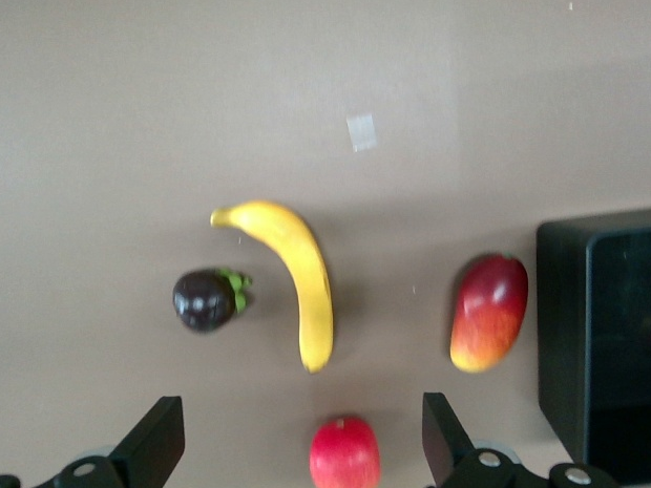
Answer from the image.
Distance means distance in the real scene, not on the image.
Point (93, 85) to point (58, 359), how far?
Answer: 291 mm
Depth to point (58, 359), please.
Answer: 443 mm
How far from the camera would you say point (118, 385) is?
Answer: 449 mm
